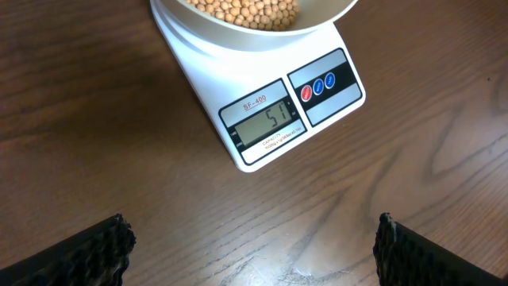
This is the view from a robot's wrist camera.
> Along the gripper's forward direction, how far do the fingertips have left to the display? (Unit: millimetres) No need to be exact.
approx. 147 mm
> Where do I need to move, side to side and up and down, to be pointing at the scale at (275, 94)? (Unit: millimetres) No need to be exact.
right: 18 mm, then up: 10 mm
> With a tolerance of 40 mm, is the gripper pointed at the display?
yes
> From the tips of the fingers, how far forward along the approach axis is the scale? (Unit: millimetres) No need to be exact.
approx. 157 mm
